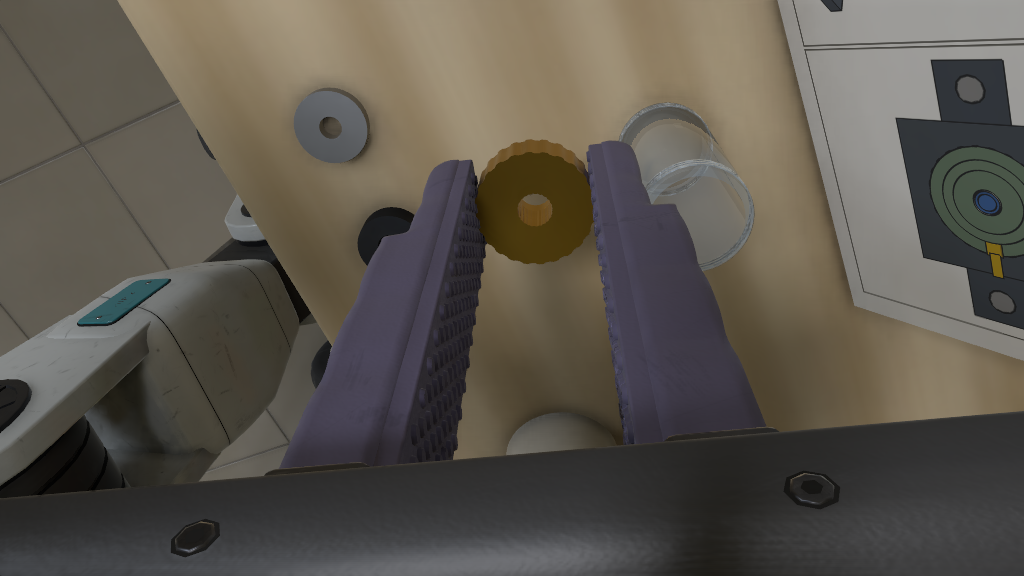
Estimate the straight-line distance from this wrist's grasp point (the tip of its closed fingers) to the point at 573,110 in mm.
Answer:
90

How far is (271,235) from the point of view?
1.028 ft

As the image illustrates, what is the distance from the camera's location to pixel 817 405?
34.4 centimetres

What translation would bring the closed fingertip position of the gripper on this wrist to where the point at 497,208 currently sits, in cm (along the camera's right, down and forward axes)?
(-1.0, 0.5, -1.1)

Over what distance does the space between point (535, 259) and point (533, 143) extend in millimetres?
30

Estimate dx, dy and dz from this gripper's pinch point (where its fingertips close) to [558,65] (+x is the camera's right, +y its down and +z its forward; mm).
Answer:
(10, -54, 71)

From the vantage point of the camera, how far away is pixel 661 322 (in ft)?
0.388

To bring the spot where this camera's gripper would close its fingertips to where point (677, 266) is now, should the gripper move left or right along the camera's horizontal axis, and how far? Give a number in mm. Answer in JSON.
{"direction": "right", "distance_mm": 22}

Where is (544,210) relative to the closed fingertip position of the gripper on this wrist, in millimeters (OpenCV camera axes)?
(2, 5, -2)

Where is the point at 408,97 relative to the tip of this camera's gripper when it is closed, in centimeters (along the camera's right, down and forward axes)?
(-4.4, -4.5, 7.8)

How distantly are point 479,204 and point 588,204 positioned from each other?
0.089ft

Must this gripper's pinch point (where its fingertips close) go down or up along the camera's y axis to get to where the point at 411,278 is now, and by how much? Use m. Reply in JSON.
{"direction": "down", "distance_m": 0.023}

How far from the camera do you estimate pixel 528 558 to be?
6.8 centimetres

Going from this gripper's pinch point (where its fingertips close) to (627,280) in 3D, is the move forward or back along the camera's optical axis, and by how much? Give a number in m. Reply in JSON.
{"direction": "back", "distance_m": 0.074}

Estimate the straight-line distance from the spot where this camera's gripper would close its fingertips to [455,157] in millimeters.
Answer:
96

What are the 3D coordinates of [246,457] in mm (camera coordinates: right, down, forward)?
(-490, 313, 1441)

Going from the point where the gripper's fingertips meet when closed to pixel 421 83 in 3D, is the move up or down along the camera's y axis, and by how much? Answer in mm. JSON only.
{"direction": "up", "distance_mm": 49}

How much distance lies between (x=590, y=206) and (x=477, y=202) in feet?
0.093

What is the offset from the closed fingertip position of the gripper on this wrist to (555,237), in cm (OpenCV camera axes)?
(0.5, 1.2, -0.8)

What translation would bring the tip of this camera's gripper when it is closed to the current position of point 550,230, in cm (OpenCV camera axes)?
(0.4, 1.0, -0.9)
